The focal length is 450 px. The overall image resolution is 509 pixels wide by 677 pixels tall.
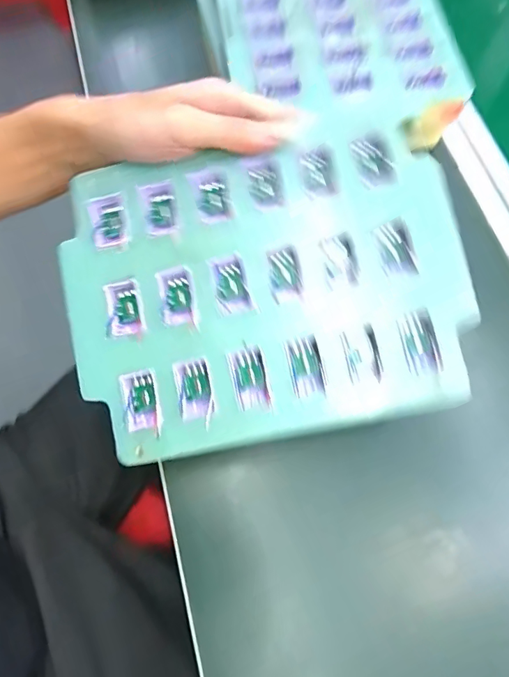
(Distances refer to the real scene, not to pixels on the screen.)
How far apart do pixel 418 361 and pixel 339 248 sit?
0.079 m

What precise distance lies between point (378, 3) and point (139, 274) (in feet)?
1.040

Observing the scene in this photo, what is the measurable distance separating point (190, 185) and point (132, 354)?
4.24 inches

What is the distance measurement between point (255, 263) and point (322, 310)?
4.9 cm

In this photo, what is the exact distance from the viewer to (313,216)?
272 mm

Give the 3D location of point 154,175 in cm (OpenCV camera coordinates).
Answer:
(-6.0, -9.8, 27.0)

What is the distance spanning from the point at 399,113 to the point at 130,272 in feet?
0.724

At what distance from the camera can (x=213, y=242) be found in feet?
0.883

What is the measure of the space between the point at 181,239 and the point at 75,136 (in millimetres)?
90

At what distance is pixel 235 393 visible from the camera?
259 mm

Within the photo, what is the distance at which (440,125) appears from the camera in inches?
14.63

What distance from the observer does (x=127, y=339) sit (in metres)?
0.263

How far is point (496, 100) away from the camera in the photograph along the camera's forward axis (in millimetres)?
1188

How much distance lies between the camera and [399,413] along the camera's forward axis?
25.2 centimetres

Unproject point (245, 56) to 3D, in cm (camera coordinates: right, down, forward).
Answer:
(-0.7, -21.5, 34.6)

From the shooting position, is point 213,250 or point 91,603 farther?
point 91,603

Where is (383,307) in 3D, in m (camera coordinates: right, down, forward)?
(0.073, -0.018, 0.258)

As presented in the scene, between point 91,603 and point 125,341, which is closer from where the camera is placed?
point 125,341

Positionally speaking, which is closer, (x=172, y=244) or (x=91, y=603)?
(x=172, y=244)

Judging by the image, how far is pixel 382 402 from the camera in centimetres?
25.3

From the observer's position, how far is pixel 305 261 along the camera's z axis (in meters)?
0.268
